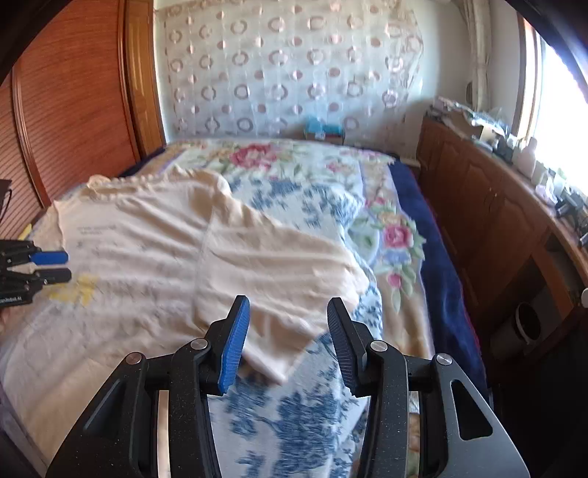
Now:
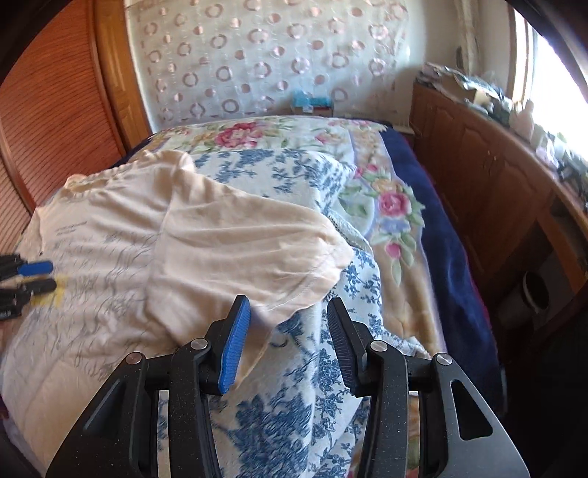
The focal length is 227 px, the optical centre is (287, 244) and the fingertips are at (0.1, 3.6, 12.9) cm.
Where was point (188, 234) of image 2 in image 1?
[230, 255]
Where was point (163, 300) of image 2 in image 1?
[213, 311]
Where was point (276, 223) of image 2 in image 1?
[310, 253]
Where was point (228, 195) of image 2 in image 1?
[267, 224]
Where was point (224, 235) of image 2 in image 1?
[265, 259]
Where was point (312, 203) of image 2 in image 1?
[338, 238]
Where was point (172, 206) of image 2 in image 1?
[213, 227]
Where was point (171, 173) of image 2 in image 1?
[210, 195]
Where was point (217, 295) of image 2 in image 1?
[263, 310]
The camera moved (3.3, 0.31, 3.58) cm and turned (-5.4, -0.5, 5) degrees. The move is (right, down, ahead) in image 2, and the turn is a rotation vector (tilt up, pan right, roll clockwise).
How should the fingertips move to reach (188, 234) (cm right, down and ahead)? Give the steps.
In image 1: (230, 255)
Lens distortion: too large to triangulate
Estimated depth: about 18.3 cm
Right of the camera: about -8.6 cm
Down from the camera: about -0.8 cm
From the fingertips = (right, down, depth) - fingertips = (-8.6, -0.8, 18.3) - (0.1, 3.6, 12.9) = (-8.7, -4.4, 5.4) cm
Between the fingers? no
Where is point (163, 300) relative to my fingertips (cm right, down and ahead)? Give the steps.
In image 1: (213, 311)
Lens distortion: too large to triangulate
Estimated depth: about 13.7 cm
Right of the camera: about -8.7 cm
Down from the camera: about 3.9 cm
From the fingertips = (right, down, depth) - fingertips = (-8.7, 3.9, 13.7) - (0.1, 3.6, 12.9) = (-8.8, 0.3, 0.8) cm
Between the fingers? no
